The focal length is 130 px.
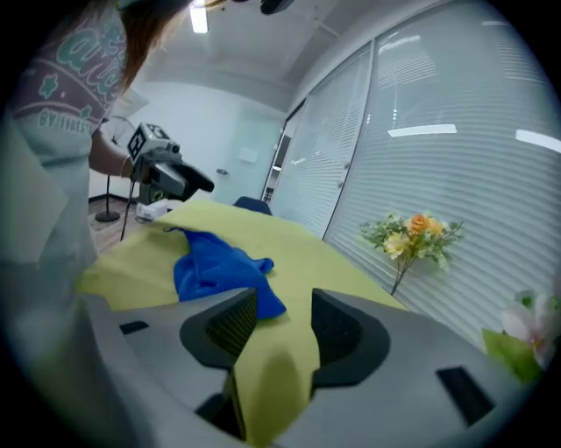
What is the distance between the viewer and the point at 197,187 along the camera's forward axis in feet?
0.788

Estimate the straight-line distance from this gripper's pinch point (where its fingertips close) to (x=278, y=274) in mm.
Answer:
150

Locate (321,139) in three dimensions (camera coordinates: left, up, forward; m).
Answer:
(-0.282, 0.617, 0.853)

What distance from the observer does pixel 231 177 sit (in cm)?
219.7

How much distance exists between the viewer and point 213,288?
132 millimetres

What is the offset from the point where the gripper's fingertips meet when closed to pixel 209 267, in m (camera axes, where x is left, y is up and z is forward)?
(0.091, -0.006, 0.052)

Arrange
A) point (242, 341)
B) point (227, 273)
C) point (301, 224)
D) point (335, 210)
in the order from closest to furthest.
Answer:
point (242, 341)
point (227, 273)
point (335, 210)
point (301, 224)

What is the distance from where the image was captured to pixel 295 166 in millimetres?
1187

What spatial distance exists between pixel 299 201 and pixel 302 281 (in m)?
0.766

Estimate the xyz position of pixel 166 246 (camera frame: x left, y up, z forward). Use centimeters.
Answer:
(21.2, -4.2, 19.6)

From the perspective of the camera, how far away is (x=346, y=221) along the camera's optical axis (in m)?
0.521

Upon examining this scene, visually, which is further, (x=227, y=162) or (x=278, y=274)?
(x=227, y=162)

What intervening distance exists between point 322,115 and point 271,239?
3.777 feet

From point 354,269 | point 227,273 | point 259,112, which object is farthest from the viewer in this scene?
point 259,112

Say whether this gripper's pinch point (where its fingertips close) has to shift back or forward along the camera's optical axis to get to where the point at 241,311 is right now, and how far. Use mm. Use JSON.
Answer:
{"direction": "back", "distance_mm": 21}

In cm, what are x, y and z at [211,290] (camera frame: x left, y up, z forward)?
(8.0, -7.5, 13.0)

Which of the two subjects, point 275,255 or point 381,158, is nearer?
point 275,255

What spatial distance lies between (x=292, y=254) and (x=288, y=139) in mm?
2530

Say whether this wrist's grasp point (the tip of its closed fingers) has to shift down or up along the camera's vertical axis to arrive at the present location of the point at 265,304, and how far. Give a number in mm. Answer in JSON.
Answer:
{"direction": "down", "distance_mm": 48}

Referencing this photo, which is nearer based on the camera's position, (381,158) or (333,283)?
(333,283)

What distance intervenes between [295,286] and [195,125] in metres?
2.846

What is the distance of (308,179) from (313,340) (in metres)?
0.907

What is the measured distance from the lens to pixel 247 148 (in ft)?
6.980

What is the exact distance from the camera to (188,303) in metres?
0.068

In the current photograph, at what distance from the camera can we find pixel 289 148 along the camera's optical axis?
1.490 metres

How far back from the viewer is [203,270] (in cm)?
15.0

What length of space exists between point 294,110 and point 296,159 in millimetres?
1306
